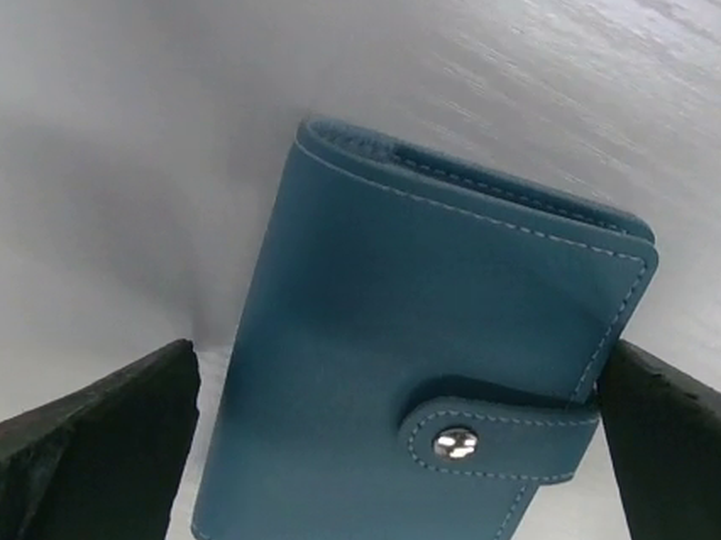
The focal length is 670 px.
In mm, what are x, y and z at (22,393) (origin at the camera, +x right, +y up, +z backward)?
(-82, -30, -169)

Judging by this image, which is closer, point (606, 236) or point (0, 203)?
point (606, 236)

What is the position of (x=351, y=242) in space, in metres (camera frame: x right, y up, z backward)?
(-0.001, 0.005, -0.117)

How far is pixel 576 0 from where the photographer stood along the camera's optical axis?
120 mm

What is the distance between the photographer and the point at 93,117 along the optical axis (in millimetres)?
138

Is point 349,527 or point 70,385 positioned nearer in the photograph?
point 349,527

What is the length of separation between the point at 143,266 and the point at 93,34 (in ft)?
0.161

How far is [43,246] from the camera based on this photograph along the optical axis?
0.495 ft

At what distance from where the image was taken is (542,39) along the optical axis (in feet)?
0.405

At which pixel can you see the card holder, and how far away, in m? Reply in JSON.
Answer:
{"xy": [383, 359], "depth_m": 0.127}

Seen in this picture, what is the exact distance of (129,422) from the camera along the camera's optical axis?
0.372ft

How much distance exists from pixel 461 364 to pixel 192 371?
0.059 m

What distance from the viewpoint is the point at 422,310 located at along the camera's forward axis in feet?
0.402

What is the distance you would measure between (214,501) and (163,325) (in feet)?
0.136

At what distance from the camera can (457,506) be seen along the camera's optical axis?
0.471 feet

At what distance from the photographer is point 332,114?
133 millimetres

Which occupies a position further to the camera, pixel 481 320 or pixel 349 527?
pixel 349 527

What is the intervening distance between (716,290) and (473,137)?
67 millimetres
